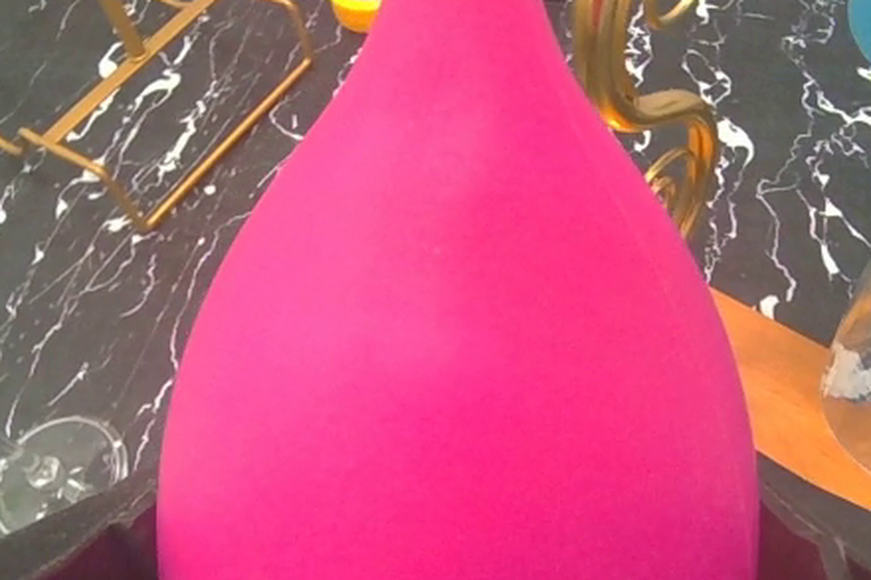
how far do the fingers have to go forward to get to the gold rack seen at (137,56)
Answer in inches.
That'd be 13.8 in.
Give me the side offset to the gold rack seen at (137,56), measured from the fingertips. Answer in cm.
It comes to 18.5 cm to the left.
